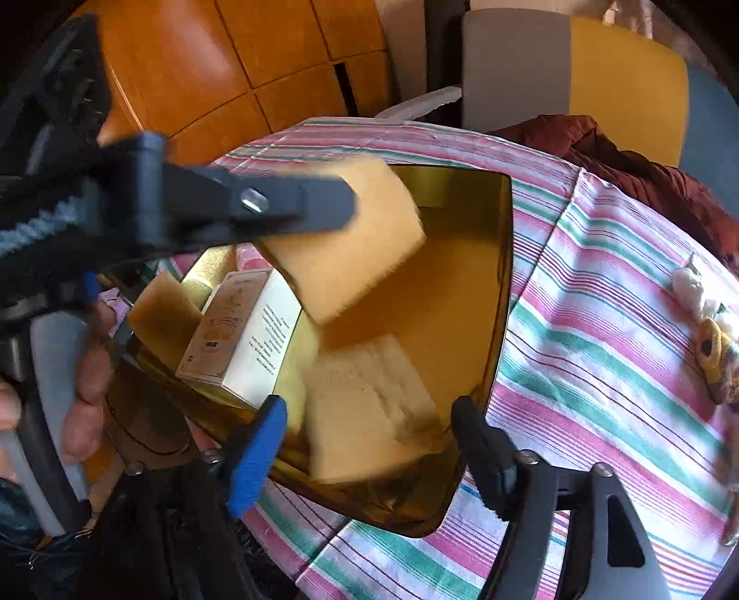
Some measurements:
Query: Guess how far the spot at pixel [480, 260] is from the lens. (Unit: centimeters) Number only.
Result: 22.6
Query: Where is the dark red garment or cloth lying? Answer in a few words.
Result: On the striped tablecloth, by the chair
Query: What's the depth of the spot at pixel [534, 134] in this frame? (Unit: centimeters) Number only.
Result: 37.3
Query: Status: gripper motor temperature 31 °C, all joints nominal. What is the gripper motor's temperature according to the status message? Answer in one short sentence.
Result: The gripper motor is at 31 °C.
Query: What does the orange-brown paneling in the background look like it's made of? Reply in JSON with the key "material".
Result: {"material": "wood"}
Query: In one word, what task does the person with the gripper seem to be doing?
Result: Sorting
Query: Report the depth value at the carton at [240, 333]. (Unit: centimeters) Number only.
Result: 16.5
